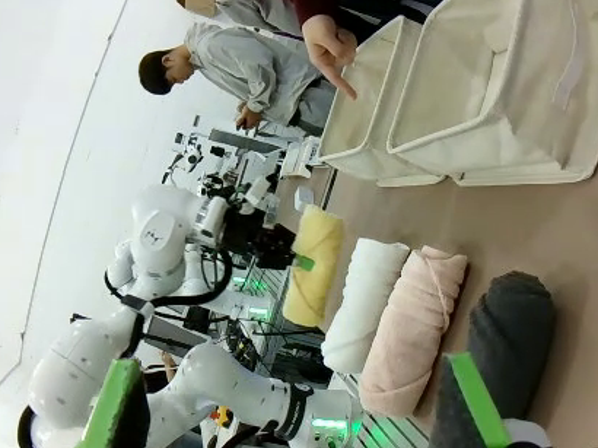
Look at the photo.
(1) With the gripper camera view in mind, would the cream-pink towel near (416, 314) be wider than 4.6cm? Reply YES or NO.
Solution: YES
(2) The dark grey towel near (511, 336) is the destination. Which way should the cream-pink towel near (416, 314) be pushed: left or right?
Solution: right
